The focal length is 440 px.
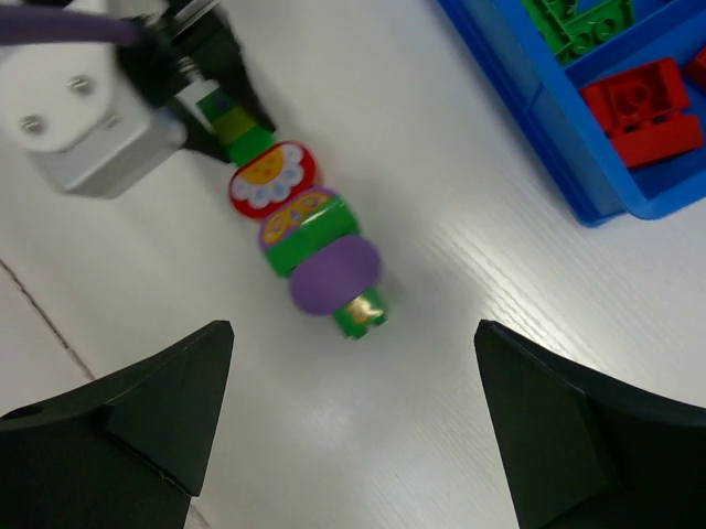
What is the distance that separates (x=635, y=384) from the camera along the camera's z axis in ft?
0.91

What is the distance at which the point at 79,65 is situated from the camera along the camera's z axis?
0.13 metres

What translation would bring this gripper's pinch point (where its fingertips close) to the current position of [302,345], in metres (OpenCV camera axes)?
(-0.040, 0.034, 0.167)

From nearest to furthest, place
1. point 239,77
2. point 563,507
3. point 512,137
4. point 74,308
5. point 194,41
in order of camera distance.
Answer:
point 563,507
point 194,41
point 239,77
point 512,137
point 74,308

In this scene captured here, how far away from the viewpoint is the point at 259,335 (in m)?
0.32

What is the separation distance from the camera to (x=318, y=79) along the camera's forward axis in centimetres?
31.7

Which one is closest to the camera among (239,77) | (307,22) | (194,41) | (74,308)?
(194,41)

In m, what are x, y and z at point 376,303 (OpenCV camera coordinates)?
(0.010, 0.021, 0.269)

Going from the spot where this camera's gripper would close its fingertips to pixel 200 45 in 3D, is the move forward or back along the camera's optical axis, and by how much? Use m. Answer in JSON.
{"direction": "forward", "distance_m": 0.029}

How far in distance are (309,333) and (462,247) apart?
12.5 centimetres

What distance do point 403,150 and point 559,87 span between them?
118mm

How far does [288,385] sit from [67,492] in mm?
258

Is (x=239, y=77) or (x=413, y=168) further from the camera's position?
(x=413, y=168)

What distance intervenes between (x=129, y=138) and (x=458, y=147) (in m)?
0.22

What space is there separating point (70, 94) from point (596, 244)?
28.8 cm

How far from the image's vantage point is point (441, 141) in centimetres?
30.0

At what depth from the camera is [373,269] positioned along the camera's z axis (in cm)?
26.7

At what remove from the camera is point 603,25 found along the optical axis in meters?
0.26

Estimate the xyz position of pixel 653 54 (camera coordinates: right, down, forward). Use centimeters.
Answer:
(18.4, -13.5, 26.9)

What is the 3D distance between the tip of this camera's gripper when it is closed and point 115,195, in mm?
102

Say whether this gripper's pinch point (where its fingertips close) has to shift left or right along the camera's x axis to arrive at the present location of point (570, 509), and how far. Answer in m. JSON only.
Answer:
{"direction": "right", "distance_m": 0.045}

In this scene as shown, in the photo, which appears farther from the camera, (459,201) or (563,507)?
(459,201)

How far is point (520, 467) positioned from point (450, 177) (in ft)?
0.72

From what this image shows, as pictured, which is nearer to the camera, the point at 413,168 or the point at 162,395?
the point at 162,395

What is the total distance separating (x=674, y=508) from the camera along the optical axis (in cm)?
6.1

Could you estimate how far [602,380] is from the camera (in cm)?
9.3

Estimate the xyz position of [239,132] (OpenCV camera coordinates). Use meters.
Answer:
(-0.082, -0.093, 0.293)
